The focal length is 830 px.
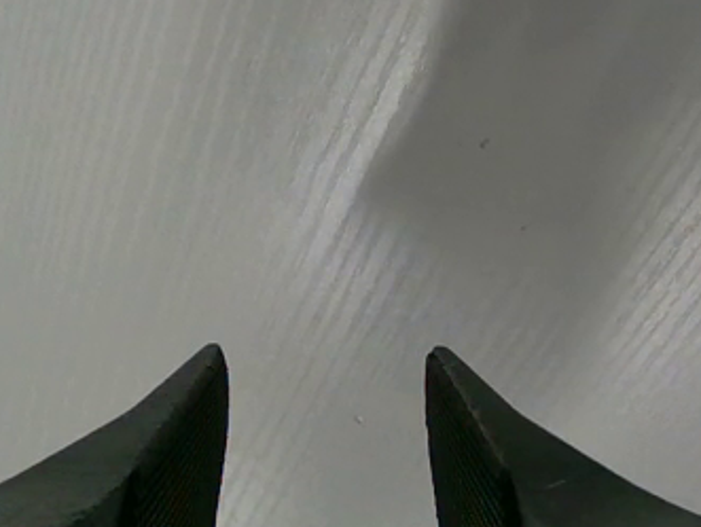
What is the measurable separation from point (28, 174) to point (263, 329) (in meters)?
0.073

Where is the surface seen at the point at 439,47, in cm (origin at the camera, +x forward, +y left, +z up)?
(17.1, -1.8, 4.5)

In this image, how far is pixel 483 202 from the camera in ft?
0.591

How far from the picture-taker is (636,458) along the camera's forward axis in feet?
0.630

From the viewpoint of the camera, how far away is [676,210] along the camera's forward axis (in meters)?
0.170

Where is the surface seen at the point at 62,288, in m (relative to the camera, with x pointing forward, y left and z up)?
(0.219, 0.078, -0.007)

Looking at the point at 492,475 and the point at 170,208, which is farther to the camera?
the point at 170,208

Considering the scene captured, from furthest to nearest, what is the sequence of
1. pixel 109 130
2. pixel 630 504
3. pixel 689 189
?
pixel 109 130 > pixel 689 189 > pixel 630 504

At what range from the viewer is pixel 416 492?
0.696ft

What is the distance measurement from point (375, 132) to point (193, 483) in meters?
0.097

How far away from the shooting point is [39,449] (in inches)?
9.56

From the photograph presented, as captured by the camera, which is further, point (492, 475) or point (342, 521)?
point (342, 521)

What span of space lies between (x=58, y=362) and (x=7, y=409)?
0.090ft

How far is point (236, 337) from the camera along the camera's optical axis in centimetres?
21.0

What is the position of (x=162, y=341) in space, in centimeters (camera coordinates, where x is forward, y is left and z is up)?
(21.6, 5.0, -2.0)

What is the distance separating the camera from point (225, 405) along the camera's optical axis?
13.9 centimetres

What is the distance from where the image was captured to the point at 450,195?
0.182m

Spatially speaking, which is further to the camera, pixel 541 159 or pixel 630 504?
pixel 541 159

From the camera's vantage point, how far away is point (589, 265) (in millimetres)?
179

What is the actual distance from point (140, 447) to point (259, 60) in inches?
4.37

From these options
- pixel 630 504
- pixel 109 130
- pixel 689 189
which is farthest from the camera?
pixel 109 130

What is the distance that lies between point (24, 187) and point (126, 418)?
0.414 ft

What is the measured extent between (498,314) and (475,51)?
5.9cm
